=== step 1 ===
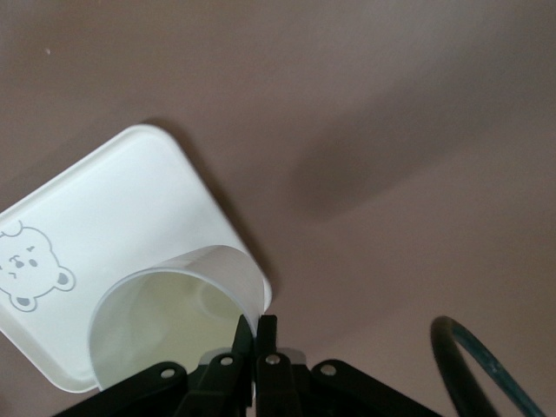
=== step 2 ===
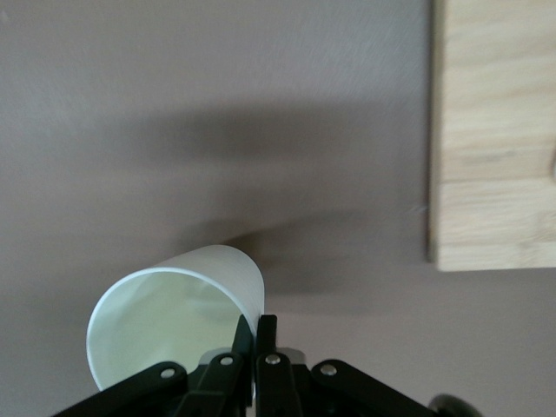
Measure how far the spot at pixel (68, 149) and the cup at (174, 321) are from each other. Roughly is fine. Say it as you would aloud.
thirteen centimetres
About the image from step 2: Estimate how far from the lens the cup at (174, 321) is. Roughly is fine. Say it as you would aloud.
nineteen centimetres
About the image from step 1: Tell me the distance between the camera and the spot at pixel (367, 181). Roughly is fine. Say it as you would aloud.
thirty centimetres
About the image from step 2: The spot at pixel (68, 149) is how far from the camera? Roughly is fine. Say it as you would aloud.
twenty-one centimetres
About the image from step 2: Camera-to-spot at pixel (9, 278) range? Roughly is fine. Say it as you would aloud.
twenty-four centimetres
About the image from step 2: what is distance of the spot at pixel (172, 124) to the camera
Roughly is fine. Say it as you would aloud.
twenty centimetres
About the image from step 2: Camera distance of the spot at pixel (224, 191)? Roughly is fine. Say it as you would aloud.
twenty-one centimetres
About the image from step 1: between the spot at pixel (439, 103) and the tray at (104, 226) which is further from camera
the tray at (104, 226)
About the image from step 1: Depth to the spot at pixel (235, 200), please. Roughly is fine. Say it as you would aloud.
thirty-two centimetres
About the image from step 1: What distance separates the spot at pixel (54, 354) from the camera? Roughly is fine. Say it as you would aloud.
forty centimetres
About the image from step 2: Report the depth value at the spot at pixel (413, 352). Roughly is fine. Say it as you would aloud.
twenty-three centimetres
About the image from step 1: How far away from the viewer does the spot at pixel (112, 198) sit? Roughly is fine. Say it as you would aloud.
thirty-two centimetres
